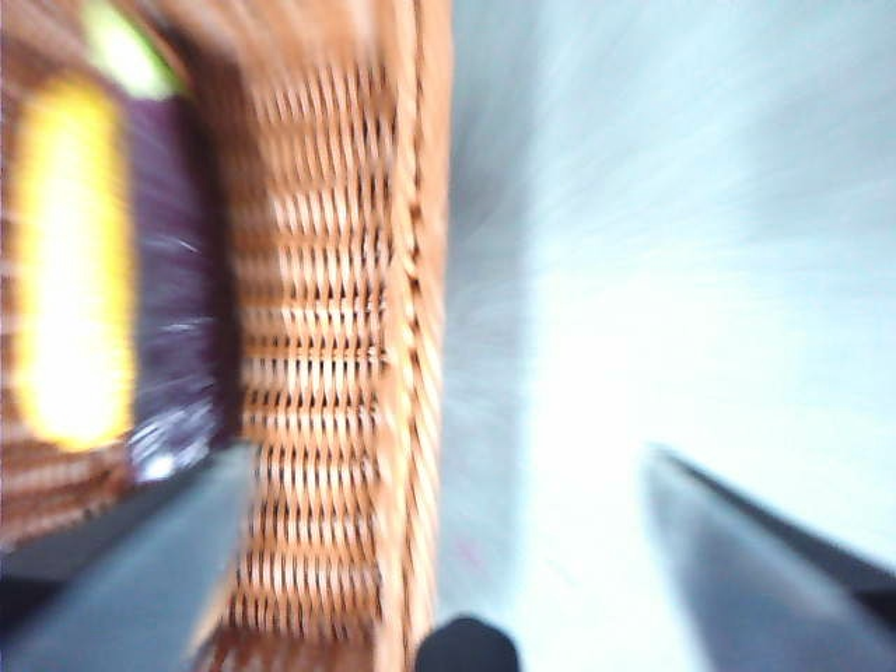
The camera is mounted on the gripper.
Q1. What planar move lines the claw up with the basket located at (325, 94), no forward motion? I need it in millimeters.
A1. To aim the arm at the basket located at (325, 94), jog it 49 mm left and 70 mm up.

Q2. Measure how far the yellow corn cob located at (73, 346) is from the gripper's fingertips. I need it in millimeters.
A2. From the fingertips, the distance to the yellow corn cob located at (73, 346) comes to 167 mm.

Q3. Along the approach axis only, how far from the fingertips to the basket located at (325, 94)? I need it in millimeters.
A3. The remaining forward travel before the fingers are even with the basket located at (325, 94) is 136 mm.

